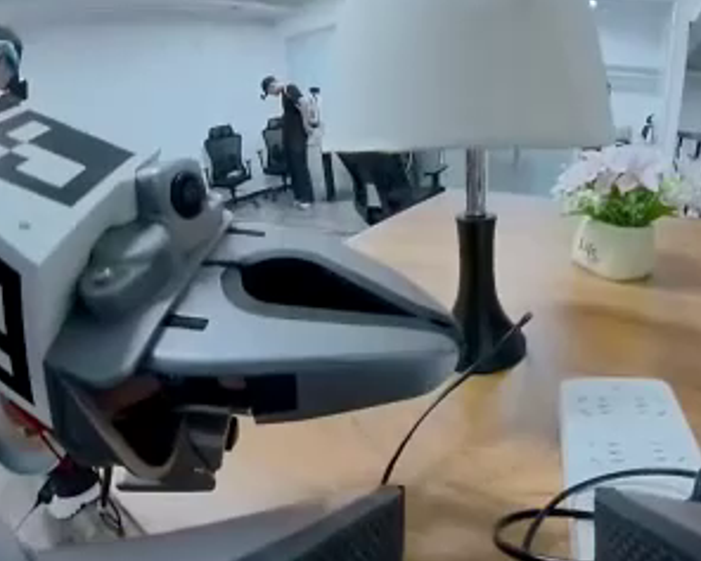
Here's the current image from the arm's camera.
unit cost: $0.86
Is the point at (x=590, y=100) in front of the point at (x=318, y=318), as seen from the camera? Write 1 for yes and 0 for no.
0

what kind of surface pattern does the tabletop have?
light brown wood grain

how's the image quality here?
It's evenly bright but a bit soft and blurry, especially in the background.

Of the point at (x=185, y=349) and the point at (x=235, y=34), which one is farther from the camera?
the point at (x=235, y=34)

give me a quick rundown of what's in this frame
A grey robotic gripper with black-and-white markers reaches over a wooden table holding a lamp, a potted plant with flowers and a white power strip, with office chairs and a standing person in the background.

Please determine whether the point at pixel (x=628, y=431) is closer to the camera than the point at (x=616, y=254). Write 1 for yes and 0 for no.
1

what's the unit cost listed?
$0.86

